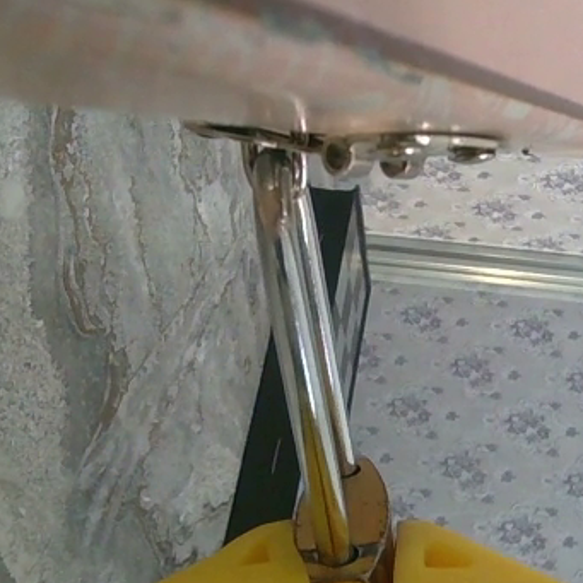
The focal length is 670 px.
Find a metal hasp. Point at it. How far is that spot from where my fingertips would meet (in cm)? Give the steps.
Where the fingertips would meet: pixel (356, 564), depth ≈ 9.3 cm
Metal hasp: pixel (282, 221), depth ≈ 7.8 cm
Ahead = object depth - fingertip depth = 7.8 - 9.3 = -1.5 cm
Right of the fingertips ≈ -0.9 cm
Down from the fingertips ≈ -4.6 cm
Straight-line distance = sqrt(ahead^2 + right^2 + down^2) = sqrt((-1.5)^2 + (-0.9)^2 + (-4.6)^2) = 4.9 cm
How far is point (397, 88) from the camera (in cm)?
6.8
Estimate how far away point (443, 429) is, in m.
0.73
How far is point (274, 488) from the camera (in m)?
0.43
